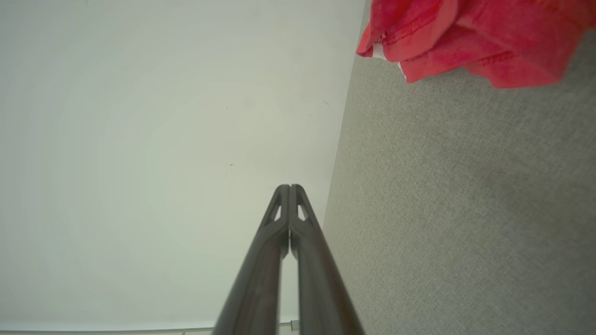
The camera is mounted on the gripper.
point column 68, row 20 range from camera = 409 millimeters
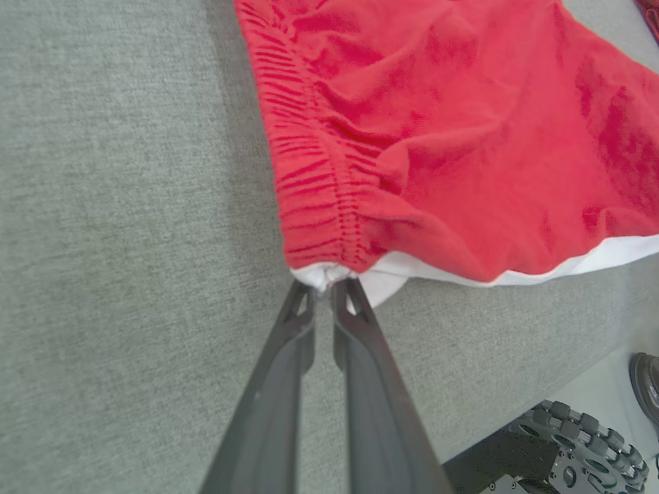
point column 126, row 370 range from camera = 96 millimeters
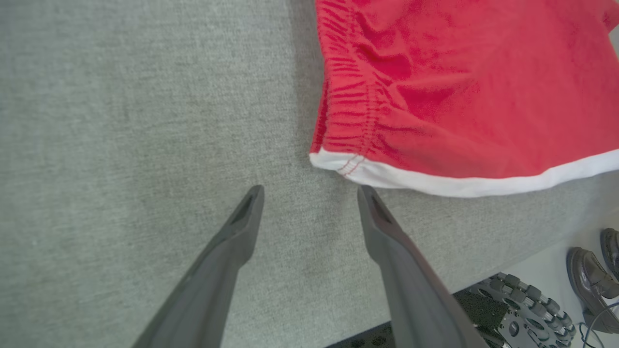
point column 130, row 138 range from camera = 90 millimeters
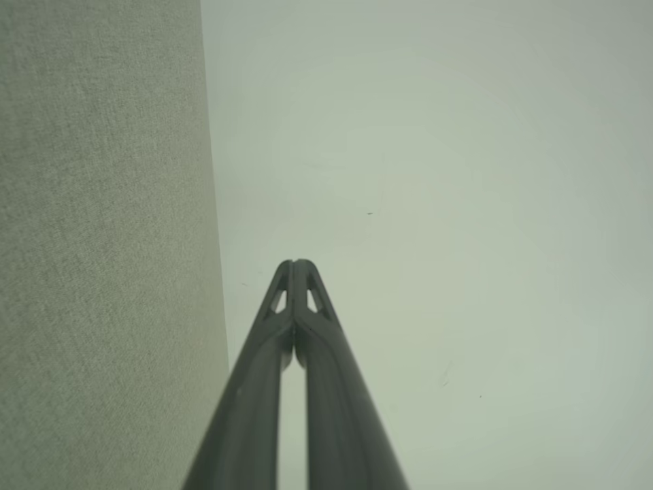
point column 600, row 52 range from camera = 457 millimeters
